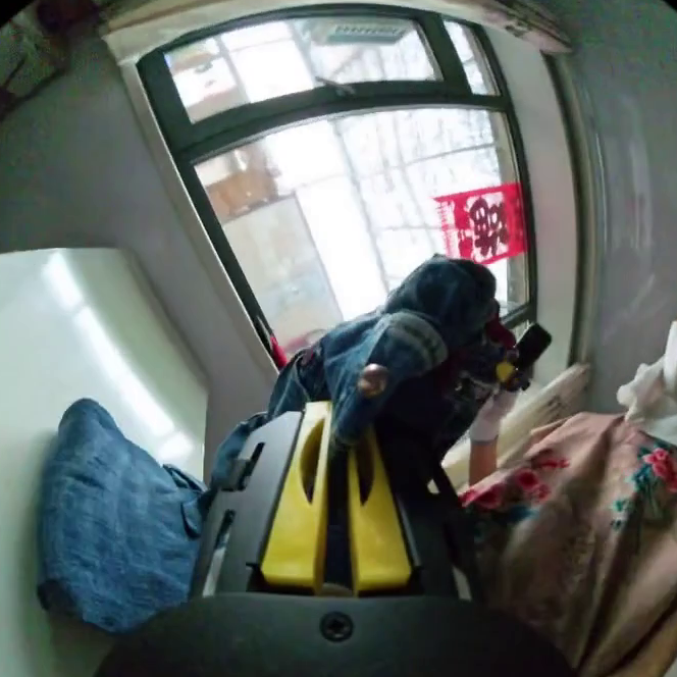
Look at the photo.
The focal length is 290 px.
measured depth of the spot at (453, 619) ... 34 millimeters.
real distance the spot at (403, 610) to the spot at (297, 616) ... 21 millimeters.
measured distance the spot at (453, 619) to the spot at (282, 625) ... 34 millimeters.
